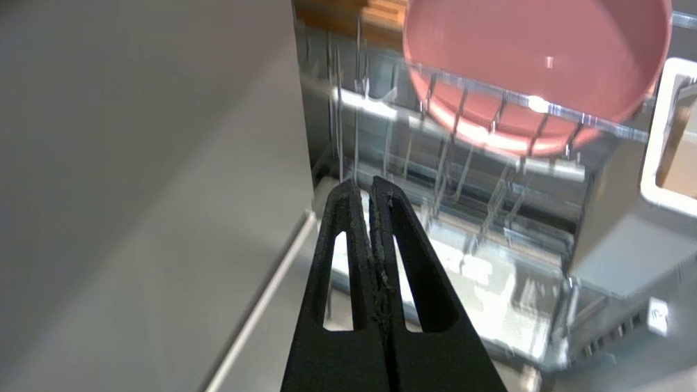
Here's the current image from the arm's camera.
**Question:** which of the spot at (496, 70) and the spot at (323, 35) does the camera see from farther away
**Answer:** The spot at (323, 35)

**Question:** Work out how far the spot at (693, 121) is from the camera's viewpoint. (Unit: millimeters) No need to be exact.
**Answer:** 412 mm

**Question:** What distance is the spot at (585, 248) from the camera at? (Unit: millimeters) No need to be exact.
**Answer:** 462 mm

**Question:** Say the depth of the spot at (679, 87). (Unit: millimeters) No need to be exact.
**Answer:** 379 mm

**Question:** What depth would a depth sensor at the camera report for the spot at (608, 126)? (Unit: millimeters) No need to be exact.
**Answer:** 378 mm

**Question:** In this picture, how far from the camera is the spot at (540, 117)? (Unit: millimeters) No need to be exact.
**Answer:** 420 mm

